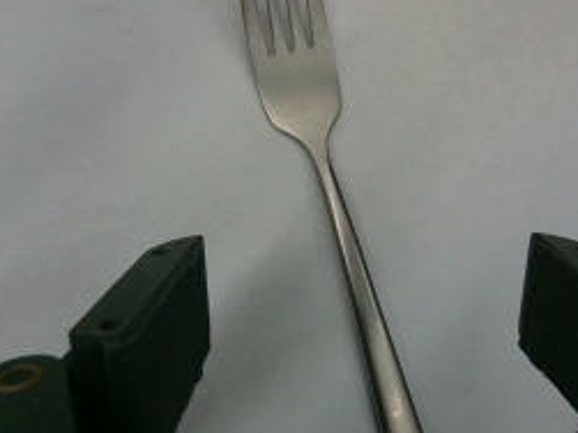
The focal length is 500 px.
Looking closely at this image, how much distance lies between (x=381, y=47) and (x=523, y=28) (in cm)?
4.8

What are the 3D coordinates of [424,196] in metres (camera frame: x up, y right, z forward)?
(0.006, 0.040, 0.145)

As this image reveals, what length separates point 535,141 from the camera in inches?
5.93

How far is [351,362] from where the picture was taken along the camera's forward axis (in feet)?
0.448

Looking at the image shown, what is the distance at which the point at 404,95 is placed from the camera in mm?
148

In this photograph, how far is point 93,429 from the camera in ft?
0.225

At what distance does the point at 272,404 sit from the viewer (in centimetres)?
13.4

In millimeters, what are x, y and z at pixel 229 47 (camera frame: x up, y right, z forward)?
(48, -17, 146)

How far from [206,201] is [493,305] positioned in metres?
0.089

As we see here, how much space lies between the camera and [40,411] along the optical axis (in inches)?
2.34

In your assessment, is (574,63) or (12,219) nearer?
(12,219)

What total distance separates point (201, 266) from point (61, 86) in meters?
0.078

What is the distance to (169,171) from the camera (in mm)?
140

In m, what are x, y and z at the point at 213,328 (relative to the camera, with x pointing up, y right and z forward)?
(-0.030, -0.020, 0.136)

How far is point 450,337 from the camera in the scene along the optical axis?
141 mm

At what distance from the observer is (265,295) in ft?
0.452

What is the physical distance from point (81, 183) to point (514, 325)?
0.129 m

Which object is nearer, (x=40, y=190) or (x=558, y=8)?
(x=40, y=190)

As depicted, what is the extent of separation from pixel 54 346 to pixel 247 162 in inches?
2.76

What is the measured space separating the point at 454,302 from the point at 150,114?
102mm
